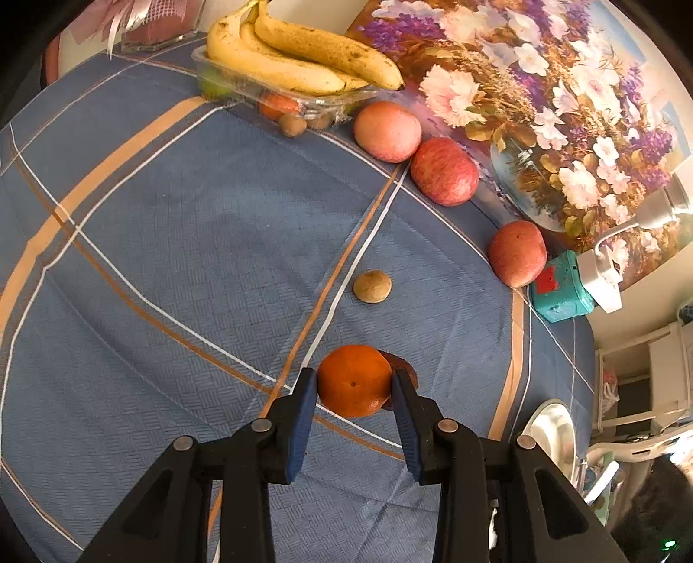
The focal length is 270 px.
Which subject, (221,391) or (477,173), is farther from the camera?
(477,173)

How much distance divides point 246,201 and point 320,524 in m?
0.232

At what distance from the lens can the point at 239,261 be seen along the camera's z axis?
162 mm

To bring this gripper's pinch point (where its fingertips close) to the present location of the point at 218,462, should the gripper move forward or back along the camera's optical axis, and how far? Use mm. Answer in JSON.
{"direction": "back", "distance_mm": 68}

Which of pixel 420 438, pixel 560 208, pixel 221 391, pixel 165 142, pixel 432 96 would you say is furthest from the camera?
pixel 560 208

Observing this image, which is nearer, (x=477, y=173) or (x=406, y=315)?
(x=406, y=315)

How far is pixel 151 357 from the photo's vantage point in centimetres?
12.1

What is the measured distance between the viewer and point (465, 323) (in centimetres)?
22.9

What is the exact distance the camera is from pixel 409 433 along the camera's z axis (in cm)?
8.1

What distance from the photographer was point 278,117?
0.195 meters

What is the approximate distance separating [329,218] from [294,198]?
0.032 meters

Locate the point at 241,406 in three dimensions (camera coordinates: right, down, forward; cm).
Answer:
(-6.3, 5.9, 13.7)

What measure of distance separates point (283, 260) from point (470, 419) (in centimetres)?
20.4

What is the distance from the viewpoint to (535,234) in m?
0.242

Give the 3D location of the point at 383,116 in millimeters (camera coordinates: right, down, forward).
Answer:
(32, -183, 210)

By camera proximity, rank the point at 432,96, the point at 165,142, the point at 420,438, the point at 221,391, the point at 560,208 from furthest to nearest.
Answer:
the point at 560,208
the point at 432,96
the point at 165,142
the point at 221,391
the point at 420,438

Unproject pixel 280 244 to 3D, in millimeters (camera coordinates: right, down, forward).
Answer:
(-49, -41, 177)

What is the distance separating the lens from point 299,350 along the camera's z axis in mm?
163

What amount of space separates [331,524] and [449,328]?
182 mm

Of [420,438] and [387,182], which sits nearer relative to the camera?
[420,438]

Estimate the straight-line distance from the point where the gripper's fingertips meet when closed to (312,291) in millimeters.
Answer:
70

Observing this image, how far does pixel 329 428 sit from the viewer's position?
0.509 feet

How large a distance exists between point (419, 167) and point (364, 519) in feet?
1.051

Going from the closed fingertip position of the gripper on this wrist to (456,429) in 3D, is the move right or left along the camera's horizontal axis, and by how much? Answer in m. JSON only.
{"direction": "right", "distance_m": 0.034}

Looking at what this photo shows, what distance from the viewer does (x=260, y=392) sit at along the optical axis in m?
0.145

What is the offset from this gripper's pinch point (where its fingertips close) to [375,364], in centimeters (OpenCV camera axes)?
(1.1, -0.8, -1.4)

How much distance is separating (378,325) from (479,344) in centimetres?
11.1
